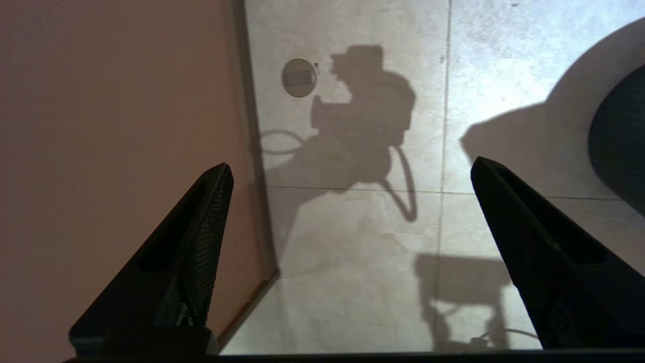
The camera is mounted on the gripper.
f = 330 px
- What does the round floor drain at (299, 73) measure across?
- 5.6 cm
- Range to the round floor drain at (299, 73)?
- 51.8 cm
